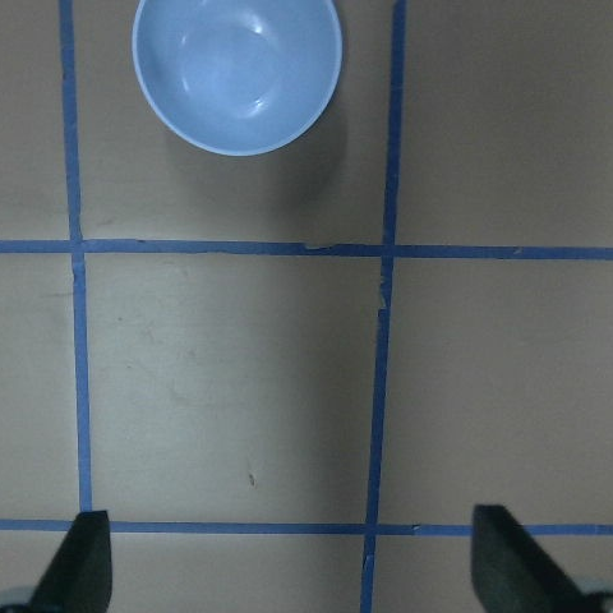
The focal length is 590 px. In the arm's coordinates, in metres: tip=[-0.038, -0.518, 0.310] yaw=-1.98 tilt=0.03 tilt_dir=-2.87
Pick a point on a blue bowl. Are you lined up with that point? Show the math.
Blue bowl: at (239, 75)
Going straight down, the gripper lands at: (251, 326)
Error right in the image ~ -0.005 m
Error up in the image ~ 0.187 m
Image right, in the arm's axes = (cos(yaw), sin(yaw)) = (cos(-1.98), sin(-1.98)) = (-0.398, -0.917)
Image up, in the arm's axes = (-sin(yaw), cos(yaw)) = (0.917, -0.398)
Move = error right * image right + error up * image up = -0.005 * (-0.398, -0.917) + 0.187 * (0.917, -0.398) = (0.173, -0.070) m
Goal = tip + move = (-0.038, -0.518) + (0.173, -0.070) = (0.135, -0.588) m
Length of the move = sqrt(0.173**2 + (-0.070)**2) = 0.187 m
Lined up (within 0.02 m)? 0.187 >= 0.02, so no
